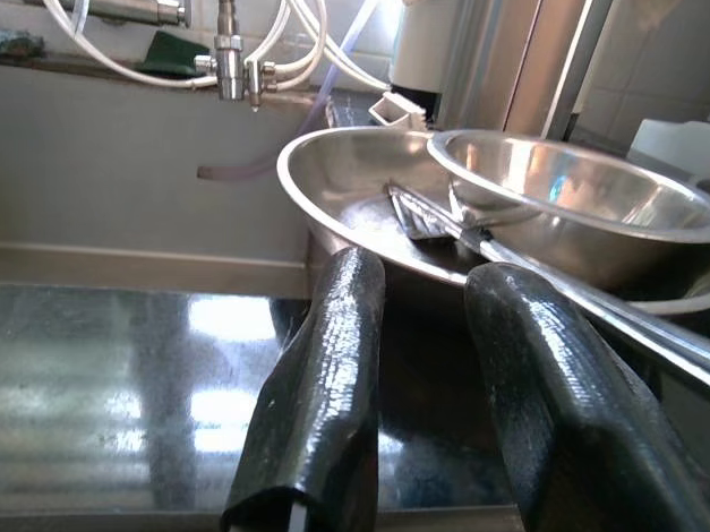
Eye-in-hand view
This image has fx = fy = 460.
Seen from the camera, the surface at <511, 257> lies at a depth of 16.3 cm.
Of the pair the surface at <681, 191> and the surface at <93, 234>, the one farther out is the surface at <93, 234>.
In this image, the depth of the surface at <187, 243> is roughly 58.5 cm.
